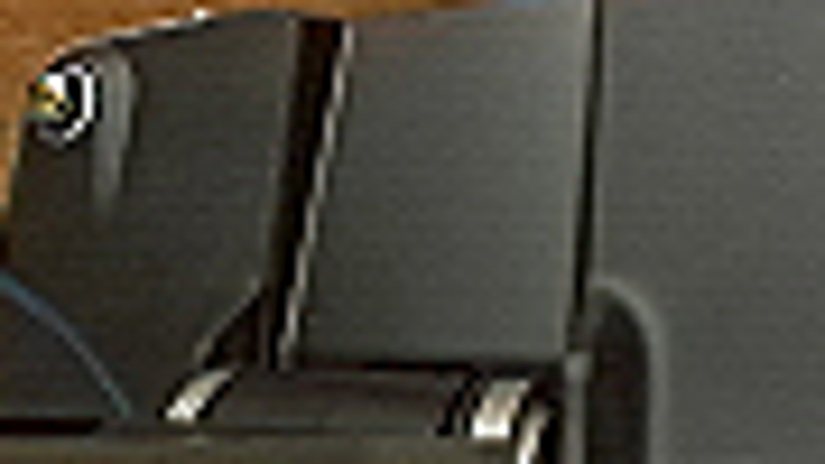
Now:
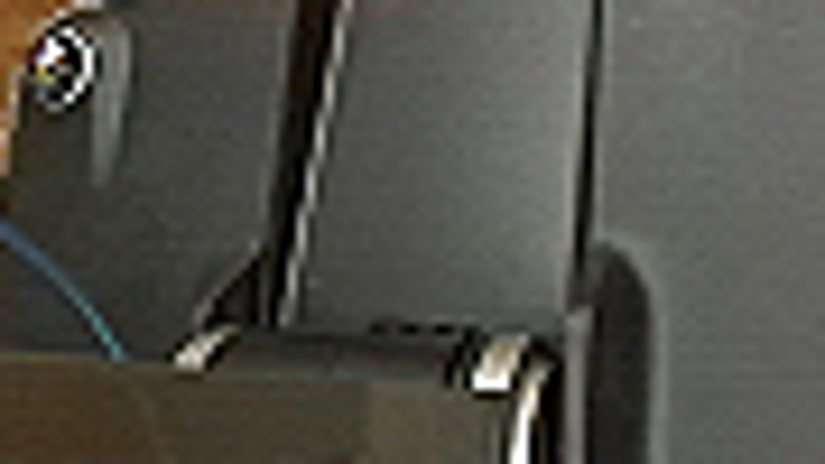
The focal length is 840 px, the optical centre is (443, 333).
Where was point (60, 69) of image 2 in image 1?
[62, 104]
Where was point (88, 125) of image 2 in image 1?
[87, 162]
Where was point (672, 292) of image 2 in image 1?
[670, 339]
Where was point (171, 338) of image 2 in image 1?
[171, 376]
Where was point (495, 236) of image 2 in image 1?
[495, 278]
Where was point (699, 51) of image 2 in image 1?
[697, 98]
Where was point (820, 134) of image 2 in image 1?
[817, 183]
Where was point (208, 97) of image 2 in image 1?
[209, 136]
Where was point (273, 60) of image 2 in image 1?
[274, 100]
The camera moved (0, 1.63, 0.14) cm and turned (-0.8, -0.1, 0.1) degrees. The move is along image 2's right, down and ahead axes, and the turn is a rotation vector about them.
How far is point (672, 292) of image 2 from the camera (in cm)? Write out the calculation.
In image 1: (670, 339)
Lens distortion: small
With the camera's turn undone = (670, 339) rotated by (0.8, 0.1, -0.1) degrees = (672, 327)
Shift in y = 327 − 292 = 35 px
Pixels from centre = 327 − 333 = -6 px
Depth = (focal length × move down − pixels from centre × move ahead) / shift = (840 × 1.63 − (-6) × 0.14) / 35 = (1369.2 − (-0.84)) / 35 = 1370.04 / 35 = 39.1 cm
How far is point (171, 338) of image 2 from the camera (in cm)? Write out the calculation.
In image 1: (171, 376)
Lens distortion: small
With the camera's turn undone = (171, 376) rotated by (0.8, 0.1, -0.1) degrees = (173, 365)
Shift in y = 365 − 338 = 27 px
Pixels from centre = 365 − 333 = 32 px
Depth = (focal length × move down − pixels from centre × move ahead) / shift = (840 × 1.63 − 32 × 0.14) / 27 = (1369.2 − 4.48) / 27 = 1364.72 / 27 = 50.5 cm
